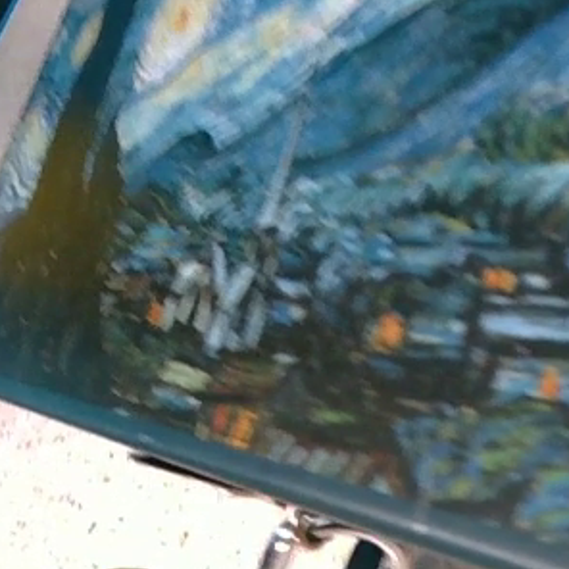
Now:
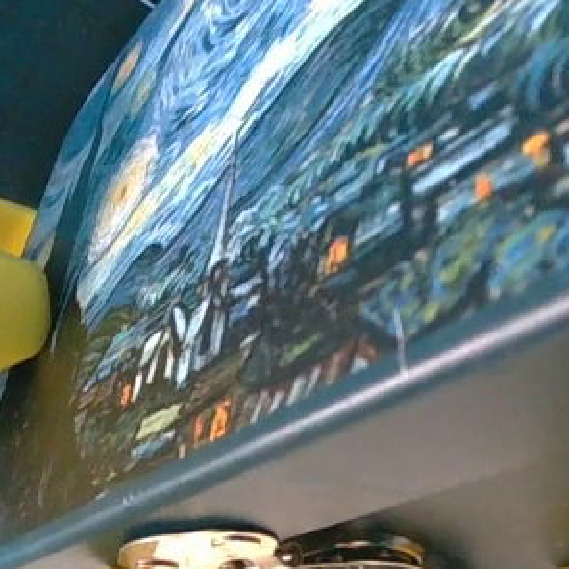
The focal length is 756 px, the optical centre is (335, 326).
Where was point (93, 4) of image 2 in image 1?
out of view
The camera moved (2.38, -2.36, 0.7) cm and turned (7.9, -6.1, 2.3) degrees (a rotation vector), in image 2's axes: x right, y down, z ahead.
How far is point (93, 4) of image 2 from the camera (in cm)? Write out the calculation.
In image 1: out of view, so can't triangulate
Depth: about 64.9 cm
